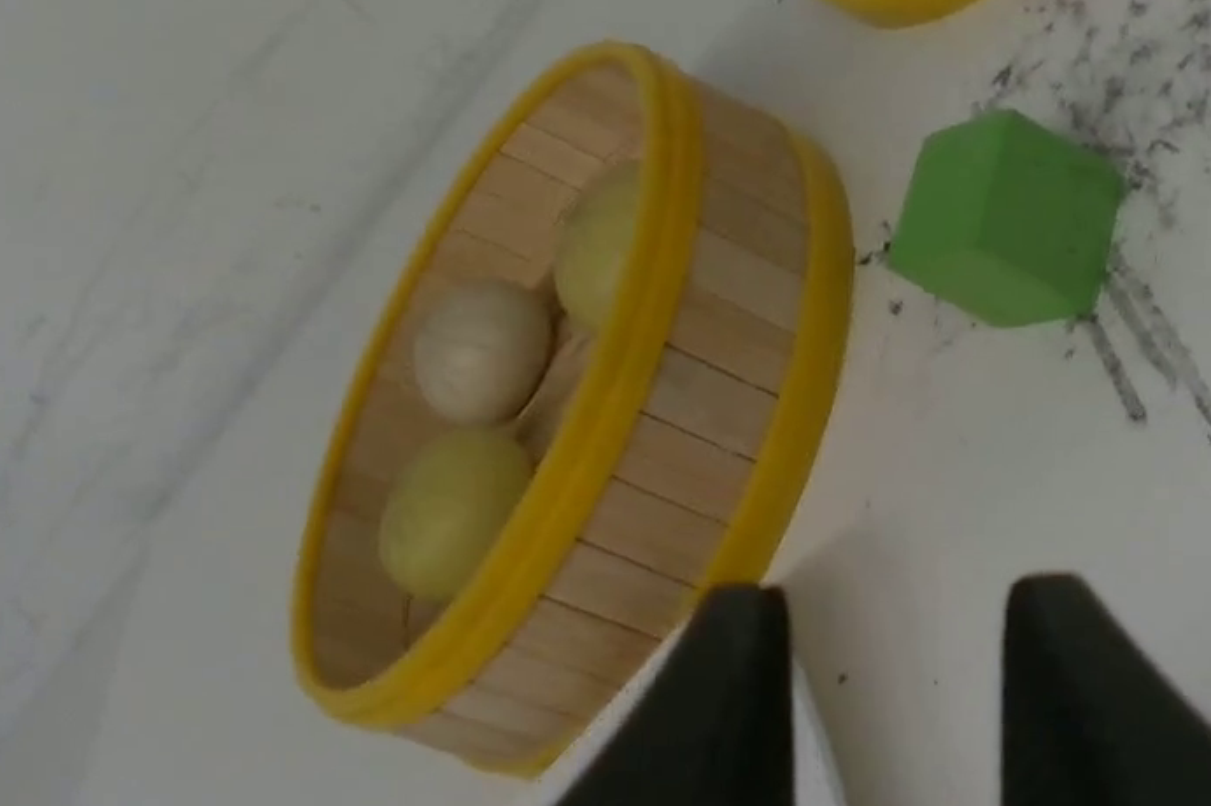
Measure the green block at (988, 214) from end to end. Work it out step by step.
Actual span ~ 4.6 cm
Endpoints: (909, 190), (1108, 250)
Span in pixels = sqrt((1108 - 909)**2 + (250 - 190)**2) = 208 px
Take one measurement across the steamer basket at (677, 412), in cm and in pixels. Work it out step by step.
Actual span ~ 19.6 cm
Endpoints: (431, 746), (734, 102)
Span in pixels = sqrt((734 - 431)**2 + (746 - 102)**2) = 712 px
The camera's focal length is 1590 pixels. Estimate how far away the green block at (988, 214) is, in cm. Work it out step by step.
Distance = focal length * actual span / span in pixels = 1590 * 4.6 / 208 = 35.2 cm
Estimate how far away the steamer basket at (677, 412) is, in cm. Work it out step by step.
Distance = focal length * actual span / span in pixels = 1590 * 19.6 / 712 = 43.8 cm
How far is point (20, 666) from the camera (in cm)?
125.1
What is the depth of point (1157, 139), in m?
0.36
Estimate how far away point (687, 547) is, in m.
0.41
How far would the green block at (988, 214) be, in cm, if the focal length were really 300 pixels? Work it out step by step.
Distance = focal length * actual span / span in pixels = 300 * 4.6 / 208 = 6.6 cm
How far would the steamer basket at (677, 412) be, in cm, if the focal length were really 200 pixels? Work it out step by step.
Distance = focal length * actual span / span in pixels = 200 * 19.6 / 712 = 5.5 cm
